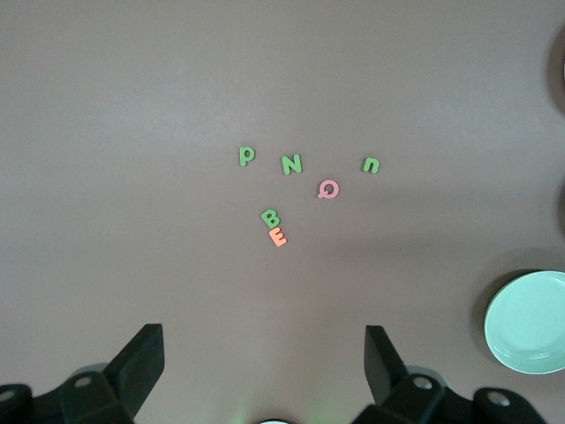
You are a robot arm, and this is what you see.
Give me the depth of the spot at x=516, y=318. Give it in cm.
62.6cm
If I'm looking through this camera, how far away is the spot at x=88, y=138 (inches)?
23.8in
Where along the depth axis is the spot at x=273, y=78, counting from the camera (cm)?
57.2cm
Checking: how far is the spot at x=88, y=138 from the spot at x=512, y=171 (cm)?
74.4cm
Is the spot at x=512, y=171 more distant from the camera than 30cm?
yes
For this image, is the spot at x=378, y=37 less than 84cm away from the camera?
yes
